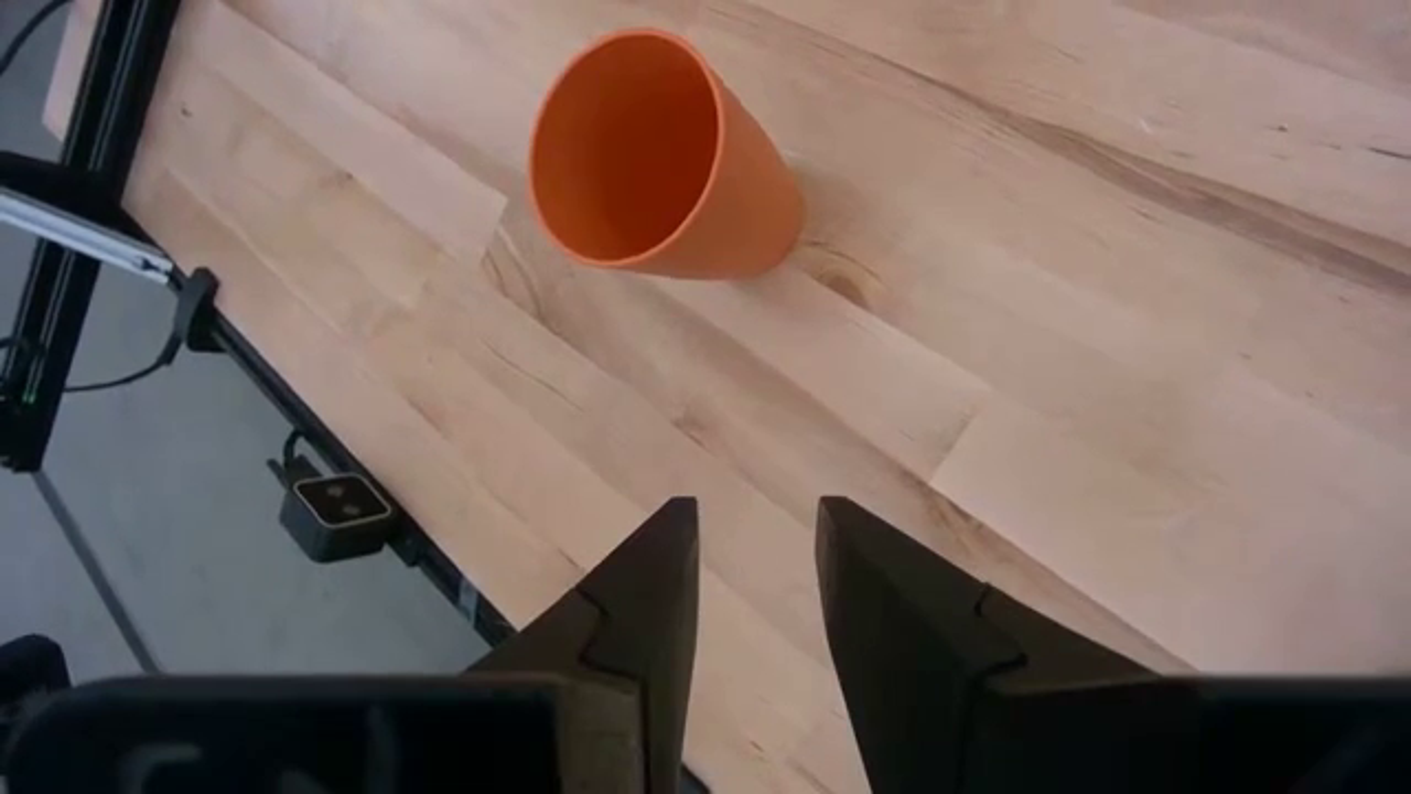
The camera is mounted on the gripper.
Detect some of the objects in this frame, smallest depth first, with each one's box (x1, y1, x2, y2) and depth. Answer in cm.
1. orange plastic cup: [529, 29, 803, 278]; 29.4 cm
2. black metal frame: [0, 0, 514, 644]; 57.3 cm

